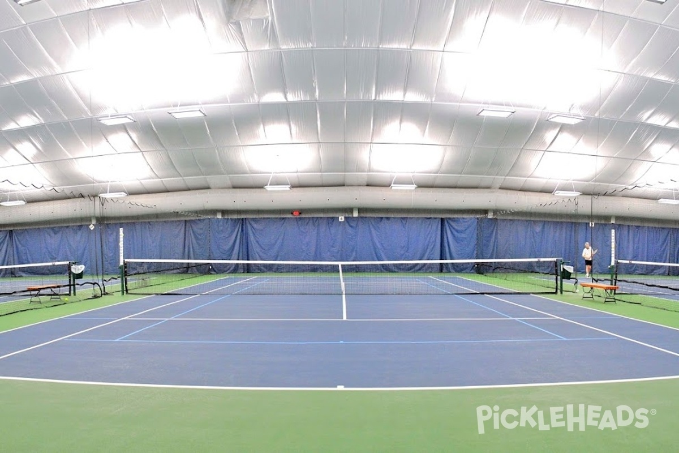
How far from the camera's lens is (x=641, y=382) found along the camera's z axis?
4582mm

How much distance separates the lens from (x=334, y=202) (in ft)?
72.7

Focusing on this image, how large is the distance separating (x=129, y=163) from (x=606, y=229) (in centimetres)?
2720

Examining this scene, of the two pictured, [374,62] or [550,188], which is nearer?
[374,62]

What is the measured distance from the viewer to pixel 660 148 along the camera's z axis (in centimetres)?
1884

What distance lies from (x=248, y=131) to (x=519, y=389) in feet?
51.6

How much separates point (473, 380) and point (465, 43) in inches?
492

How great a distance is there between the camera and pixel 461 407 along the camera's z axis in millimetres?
3873

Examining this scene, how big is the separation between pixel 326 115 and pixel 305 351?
1252 centimetres

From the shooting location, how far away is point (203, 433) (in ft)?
11.1

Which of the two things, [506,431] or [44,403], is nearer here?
[506,431]

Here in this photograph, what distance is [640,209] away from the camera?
917 inches

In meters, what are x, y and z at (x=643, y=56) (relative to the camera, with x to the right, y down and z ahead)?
(10.92, -6.11, 14.40)

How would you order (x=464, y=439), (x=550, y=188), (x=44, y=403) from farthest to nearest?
(x=550, y=188), (x=44, y=403), (x=464, y=439)

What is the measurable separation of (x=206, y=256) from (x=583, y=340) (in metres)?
21.1

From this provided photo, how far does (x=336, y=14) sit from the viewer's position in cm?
1296

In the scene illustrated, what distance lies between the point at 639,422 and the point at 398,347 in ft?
10.4

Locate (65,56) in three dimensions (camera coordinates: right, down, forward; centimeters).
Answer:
(-973, -605, 1426)

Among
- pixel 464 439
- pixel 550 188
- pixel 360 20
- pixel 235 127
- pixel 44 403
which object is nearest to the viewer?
pixel 464 439

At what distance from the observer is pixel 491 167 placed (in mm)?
20094

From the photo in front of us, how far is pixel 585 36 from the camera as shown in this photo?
13594 millimetres

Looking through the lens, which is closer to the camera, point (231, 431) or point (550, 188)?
point (231, 431)

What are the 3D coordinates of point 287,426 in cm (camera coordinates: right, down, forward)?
(-45, 175, 351)
